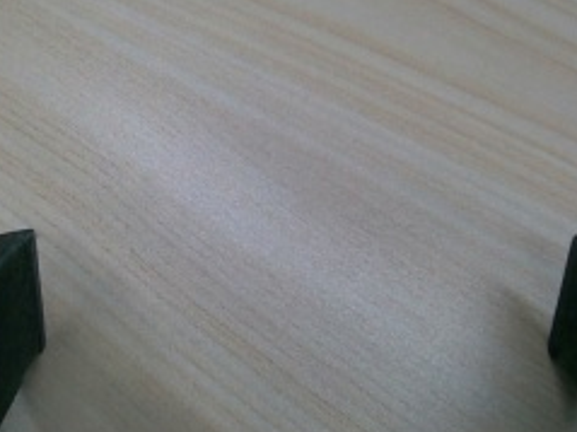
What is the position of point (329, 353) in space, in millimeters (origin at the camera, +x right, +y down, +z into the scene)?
(7, 25, 98)

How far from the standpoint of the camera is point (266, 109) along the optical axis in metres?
0.122

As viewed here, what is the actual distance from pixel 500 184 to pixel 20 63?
0.115 m

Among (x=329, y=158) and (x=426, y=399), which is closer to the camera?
(x=426, y=399)

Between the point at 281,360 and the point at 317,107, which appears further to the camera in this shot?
the point at 317,107

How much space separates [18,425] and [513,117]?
0.398 ft

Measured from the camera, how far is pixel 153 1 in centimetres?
13.5

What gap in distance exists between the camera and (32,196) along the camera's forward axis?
0.107m

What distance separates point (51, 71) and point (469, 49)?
10.3cm

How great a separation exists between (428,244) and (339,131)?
0.032 metres

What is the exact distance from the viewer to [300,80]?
0.126 m

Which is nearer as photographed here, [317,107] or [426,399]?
[426,399]

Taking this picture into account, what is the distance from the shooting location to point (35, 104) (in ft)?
0.385

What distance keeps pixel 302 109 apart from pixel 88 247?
57 mm

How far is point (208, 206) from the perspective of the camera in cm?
10.9

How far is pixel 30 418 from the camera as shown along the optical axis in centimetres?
8.8

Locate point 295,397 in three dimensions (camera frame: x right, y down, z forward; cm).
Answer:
(0.1, 3.2, 9.4)

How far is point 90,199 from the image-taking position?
108mm

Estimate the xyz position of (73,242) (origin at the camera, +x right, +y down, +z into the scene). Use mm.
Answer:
(-44, 5, 103)

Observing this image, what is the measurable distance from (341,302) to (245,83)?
0.187 feet

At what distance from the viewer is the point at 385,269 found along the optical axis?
0.106m
